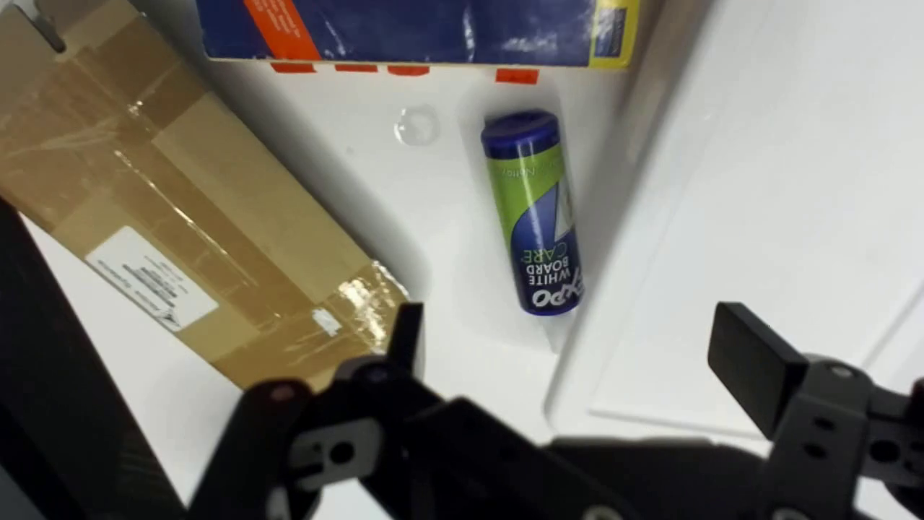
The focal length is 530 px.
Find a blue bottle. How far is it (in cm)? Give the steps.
Location: (535, 216)
Edge pixels: (516, 113), (555, 315)
Apparent span = √((555 − 516)² + (315 − 113)²) = 206 px
True span ≈ 15.3 cm
Distance = focal length × true span / apparent span = 530 × 15.3 / 206 = 39.4 cm
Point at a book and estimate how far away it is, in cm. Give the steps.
Location: (432, 29)
Edge pixels: (202, 34), (634, 34)
Apparent span = 634 − 202 = 432 px
True span ≈ 24.1 cm
Distance = focal length × true span / apparent span = 530 × 24.1 / 432 = 29.6 cm
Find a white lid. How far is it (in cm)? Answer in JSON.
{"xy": [758, 202], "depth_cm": 26.8}
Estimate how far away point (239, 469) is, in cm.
8.7
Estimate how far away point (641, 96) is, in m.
0.343
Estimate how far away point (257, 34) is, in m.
0.294
